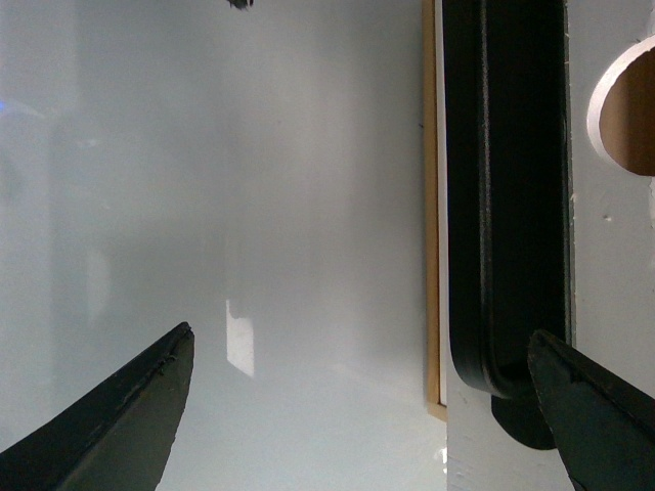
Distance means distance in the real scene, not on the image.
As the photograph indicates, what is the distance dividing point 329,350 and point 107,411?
0.219m

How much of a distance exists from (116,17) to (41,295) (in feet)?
0.487

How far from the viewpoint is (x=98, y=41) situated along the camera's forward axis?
0.686 feet

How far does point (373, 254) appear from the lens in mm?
300

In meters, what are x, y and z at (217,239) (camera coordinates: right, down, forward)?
(-0.065, -0.006, 0.241)

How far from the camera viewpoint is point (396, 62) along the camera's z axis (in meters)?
0.311

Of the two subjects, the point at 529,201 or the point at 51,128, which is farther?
the point at 51,128

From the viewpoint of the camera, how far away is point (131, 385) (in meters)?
0.075

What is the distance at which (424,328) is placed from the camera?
0.327 m

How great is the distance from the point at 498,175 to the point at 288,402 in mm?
203

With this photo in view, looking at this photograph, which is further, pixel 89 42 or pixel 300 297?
pixel 300 297

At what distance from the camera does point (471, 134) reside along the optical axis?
12.1 cm

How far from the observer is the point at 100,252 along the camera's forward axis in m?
0.209

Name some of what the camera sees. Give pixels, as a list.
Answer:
- handle (511, 205)

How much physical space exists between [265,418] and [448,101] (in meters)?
0.215

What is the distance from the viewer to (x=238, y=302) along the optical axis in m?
0.248

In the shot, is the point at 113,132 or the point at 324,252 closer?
the point at 113,132

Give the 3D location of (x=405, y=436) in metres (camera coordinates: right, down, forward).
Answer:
(0.061, 0.146, 0.317)
